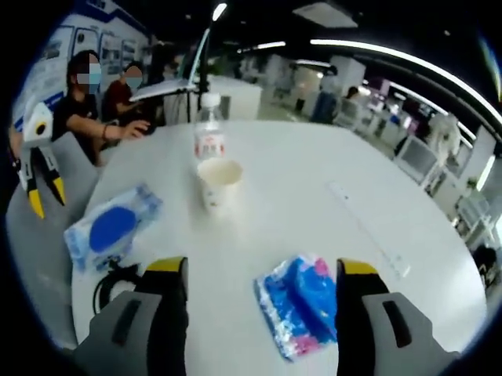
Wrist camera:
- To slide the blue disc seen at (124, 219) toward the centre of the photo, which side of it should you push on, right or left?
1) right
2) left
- 2
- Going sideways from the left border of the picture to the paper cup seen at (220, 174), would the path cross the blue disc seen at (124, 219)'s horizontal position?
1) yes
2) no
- 1
